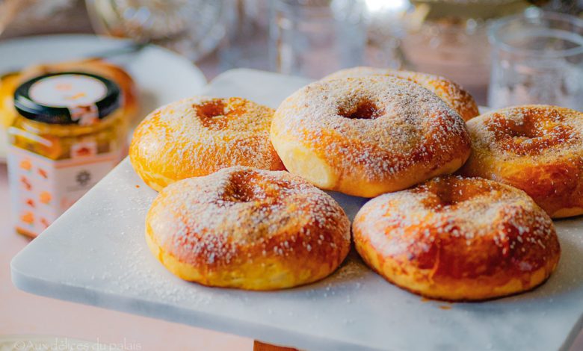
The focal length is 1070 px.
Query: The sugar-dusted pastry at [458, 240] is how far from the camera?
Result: 0.448 meters
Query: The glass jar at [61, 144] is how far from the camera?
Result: 0.606 meters
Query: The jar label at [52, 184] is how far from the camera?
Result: 0.617 meters
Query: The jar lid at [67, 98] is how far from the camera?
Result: 0.616 meters
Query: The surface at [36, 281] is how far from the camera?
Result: 0.458 meters
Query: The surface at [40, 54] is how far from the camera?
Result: 0.836 meters
